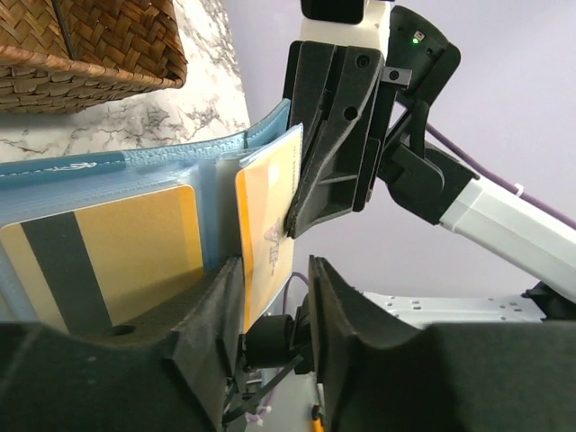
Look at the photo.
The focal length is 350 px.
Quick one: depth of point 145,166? The camera is 115 millimeters from point 145,166.
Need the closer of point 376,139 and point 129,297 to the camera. Pretty sure it's point 129,297.
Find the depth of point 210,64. Its depth is about 475 millimeters.
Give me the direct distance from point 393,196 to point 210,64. 321 millimeters
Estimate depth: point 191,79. Around 409 millimeters.
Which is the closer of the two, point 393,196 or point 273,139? Point 273,139.
